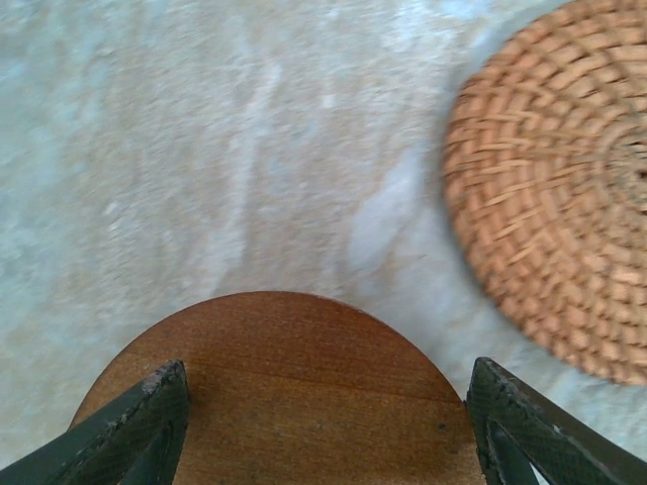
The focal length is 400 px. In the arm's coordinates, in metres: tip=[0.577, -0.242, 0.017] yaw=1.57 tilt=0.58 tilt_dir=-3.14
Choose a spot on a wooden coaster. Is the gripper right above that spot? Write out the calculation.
Wooden coaster: at (308, 391)
Where the gripper would land: (327, 380)
Offset right in the image ≈ -0.004 m
Offset up in the image ≈ -0.002 m
Image right, in the arm's axes = (cos(yaw), sin(yaw)) = (cos(1.57), sin(1.57)) = (0.001, 1.000)
Image up, in the arm's axes = (-sin(yaw), cos(yaw)) = (-1.000, 0.001)
Move = offset right × image right + offset up × image up = -0.004 × (0.001, 1.000) + (-0.002) × (-1.000, 0.001) = (0.002, -0.004) m
New position = tip + move = (0.577, -0.242) + (0.002, -0.004) = (0.579, -0.246) m
Length of the move = √(0.002² + (-0.004)²) = 0.004 m
Lined up (within 0.02 m)? 0.004 < 0.02, so yes
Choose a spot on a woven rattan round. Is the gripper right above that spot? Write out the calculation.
Woven rattan round: at (547, 140)
Where the gripper would land: (327, 380)
Offset right in the image ≈ 0.061 m
Offset up in the image ≈ 0.061 m
Image right, in the arm's axes = (cos(yaw), sin(yaw)) = (cos(1.57), sin(1.57)) = (0.001, 1.000)
Image up, in the arm's axes = (-sin(yaw), cos(yaw)) = (-1.000, 0.001)
Move = offset right × image right + offset up × image up = 0.061 × (0.001, 1.000) + 0.061 × (-1.000, 0.001) = (-0.061, 0.061) m
New position = tip + move = (0.577, -0.242) + (-0.061, 0.061) = (0.516, -0.181) m
Length of the move = √((-0.061)² + 0.061²) = 0.086 m
Lined up (within 0.02 m)? 0.086 ≥ 0.02, so no
